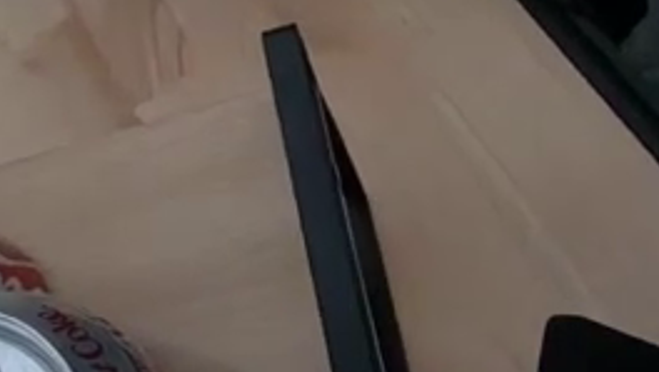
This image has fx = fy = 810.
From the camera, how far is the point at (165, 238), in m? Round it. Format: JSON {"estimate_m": 0.26}
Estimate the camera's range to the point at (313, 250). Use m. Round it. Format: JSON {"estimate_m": 0.22}
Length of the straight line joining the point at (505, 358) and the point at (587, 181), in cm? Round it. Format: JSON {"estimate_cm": 9}
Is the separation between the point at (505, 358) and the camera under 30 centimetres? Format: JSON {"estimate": false}
